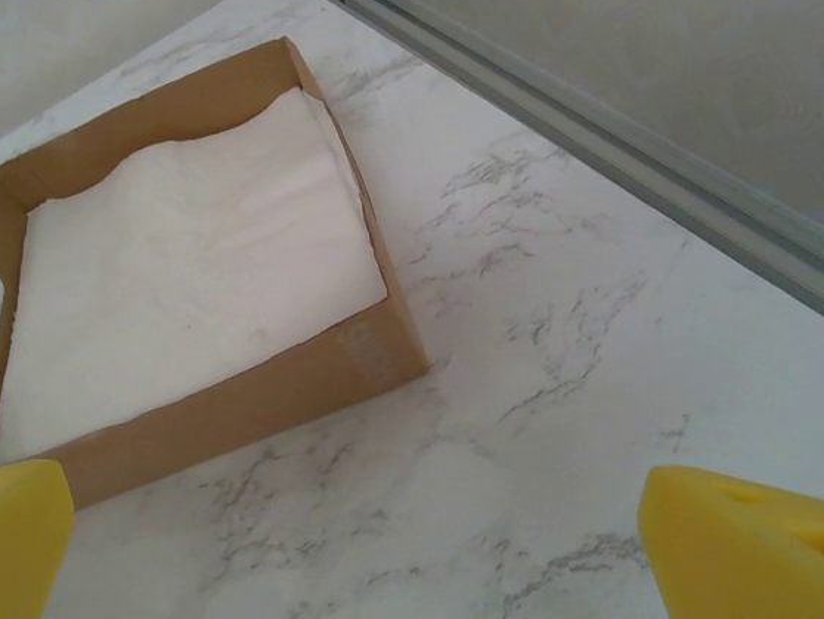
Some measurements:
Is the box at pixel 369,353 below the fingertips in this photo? no
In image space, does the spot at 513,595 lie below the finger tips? yes
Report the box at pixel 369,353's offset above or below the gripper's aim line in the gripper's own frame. down by 51 millimetres
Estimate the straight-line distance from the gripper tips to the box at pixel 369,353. 130 millimetres
